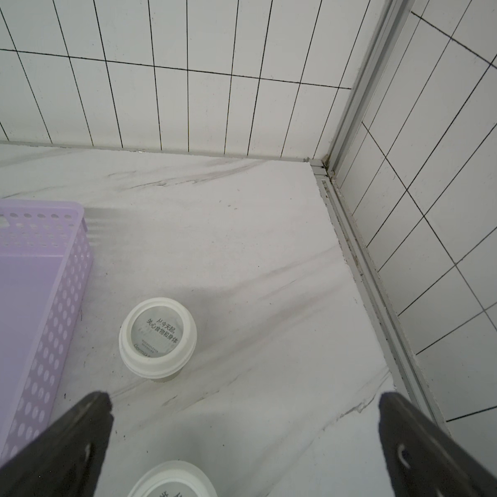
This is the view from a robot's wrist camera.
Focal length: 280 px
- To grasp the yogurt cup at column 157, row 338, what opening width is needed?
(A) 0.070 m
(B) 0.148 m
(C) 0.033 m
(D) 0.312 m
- (A) 0.070 m
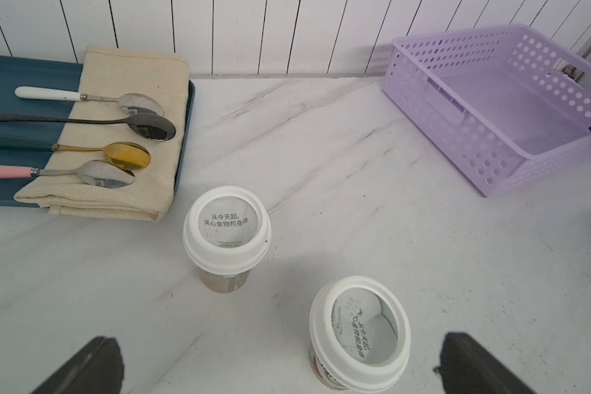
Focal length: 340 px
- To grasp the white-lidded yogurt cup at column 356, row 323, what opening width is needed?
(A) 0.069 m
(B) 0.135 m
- (A) 0.069 m
